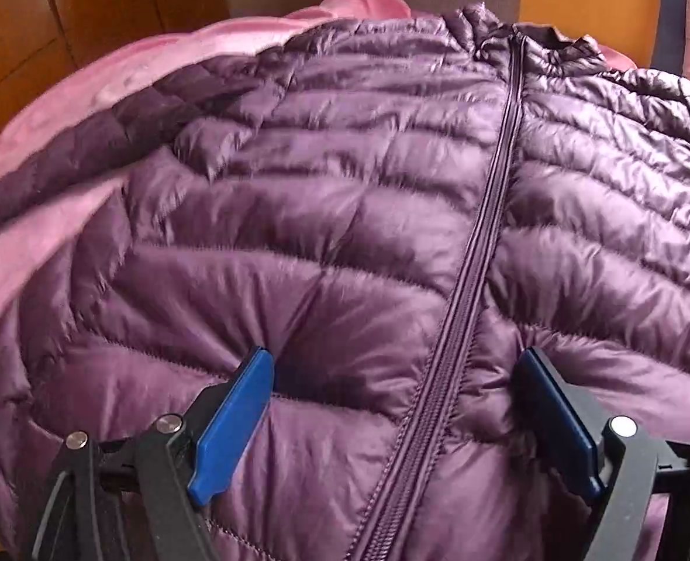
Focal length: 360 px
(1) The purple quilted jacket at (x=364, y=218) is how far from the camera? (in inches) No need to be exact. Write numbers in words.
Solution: six inches
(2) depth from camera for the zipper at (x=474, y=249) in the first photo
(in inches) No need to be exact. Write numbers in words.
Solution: five inches
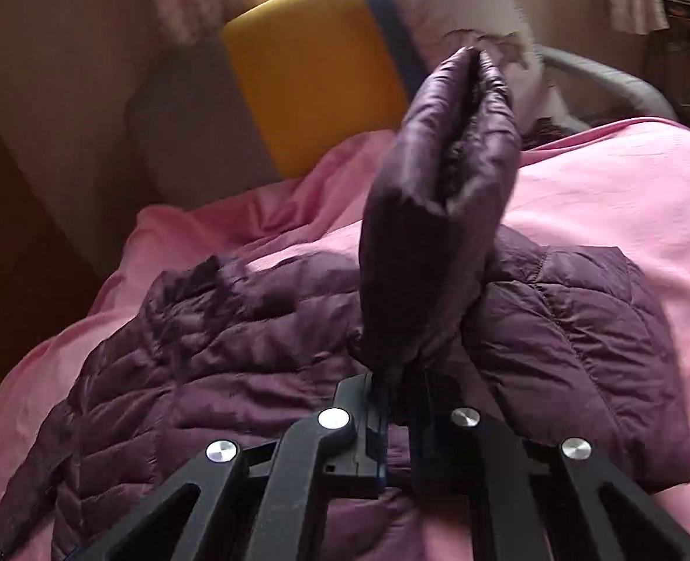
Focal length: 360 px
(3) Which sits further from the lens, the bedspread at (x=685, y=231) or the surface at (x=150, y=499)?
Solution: the bedspread at (x=685, y=231)
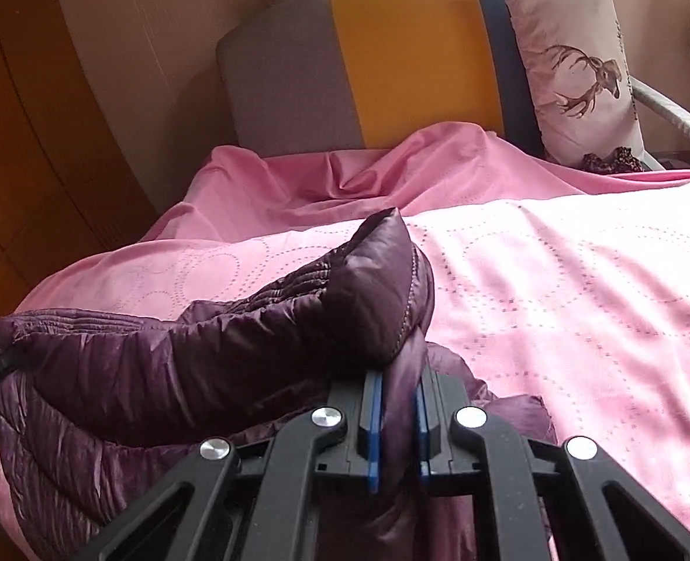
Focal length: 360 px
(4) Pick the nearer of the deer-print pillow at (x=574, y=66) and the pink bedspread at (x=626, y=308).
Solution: the pink bedspread
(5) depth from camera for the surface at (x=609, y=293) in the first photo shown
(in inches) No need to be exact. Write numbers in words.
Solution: four inches
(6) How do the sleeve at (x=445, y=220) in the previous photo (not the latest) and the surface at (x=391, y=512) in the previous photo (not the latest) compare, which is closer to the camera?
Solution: the sleeve at (x=445, y=220) in the previous photo (not the latest)
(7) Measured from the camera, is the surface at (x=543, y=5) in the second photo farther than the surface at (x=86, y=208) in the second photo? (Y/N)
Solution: N
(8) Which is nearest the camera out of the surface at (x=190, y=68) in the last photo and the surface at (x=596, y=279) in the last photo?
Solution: the surface at (x=596, y=279) in the last photo
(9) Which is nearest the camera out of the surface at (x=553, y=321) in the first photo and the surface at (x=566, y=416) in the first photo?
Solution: the surface at (x=566, y=416) in the first photo
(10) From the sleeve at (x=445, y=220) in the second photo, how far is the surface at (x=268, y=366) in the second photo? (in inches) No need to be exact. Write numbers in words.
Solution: ten inches
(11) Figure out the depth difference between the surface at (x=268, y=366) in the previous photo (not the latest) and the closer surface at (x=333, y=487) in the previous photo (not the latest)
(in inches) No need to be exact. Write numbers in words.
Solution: nine inches
